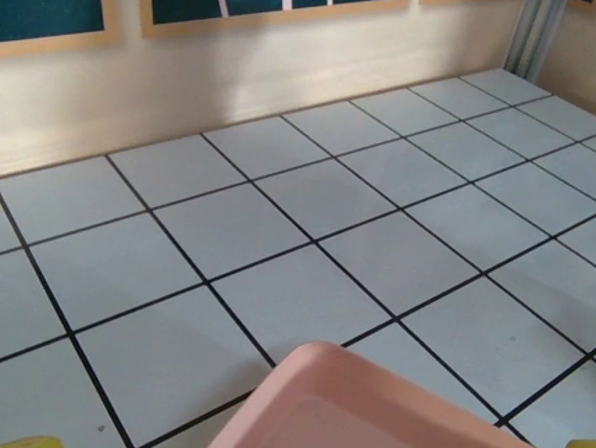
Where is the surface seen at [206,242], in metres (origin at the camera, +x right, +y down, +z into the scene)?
(-0.073, 0.015, 0.442)

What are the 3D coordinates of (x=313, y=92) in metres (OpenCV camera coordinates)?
(0.018, -0.151, 0.650)

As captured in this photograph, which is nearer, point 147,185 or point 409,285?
point 409,285

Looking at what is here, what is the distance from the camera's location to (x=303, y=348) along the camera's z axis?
0.307 meters

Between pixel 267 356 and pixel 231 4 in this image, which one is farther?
pixel 231 4

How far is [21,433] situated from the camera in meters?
0.296

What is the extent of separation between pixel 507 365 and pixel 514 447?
0.103 m

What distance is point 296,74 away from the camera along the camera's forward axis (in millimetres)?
622

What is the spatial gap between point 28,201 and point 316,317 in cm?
26.1

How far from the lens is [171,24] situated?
0.506 m

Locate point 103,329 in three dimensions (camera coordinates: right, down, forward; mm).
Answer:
(-129, 70, 360)

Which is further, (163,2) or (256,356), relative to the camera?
(163,2)

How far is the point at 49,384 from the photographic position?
323 millimetres

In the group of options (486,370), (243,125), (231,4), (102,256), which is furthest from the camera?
(243,125)

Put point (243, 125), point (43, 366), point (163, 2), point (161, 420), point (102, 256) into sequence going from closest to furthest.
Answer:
point (161, 420) < point (43, 366) < point (102, 256) < point (163, 2) < point (243, 125)

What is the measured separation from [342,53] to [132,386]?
0.458 meters

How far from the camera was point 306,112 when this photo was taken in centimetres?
64.4

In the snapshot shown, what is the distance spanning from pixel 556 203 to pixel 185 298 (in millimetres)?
378

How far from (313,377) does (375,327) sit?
8.1 centimetres

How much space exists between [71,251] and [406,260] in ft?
0.863

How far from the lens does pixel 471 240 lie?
0.483 meters

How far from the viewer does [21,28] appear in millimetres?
435

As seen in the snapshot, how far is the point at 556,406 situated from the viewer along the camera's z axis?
1.136 feet
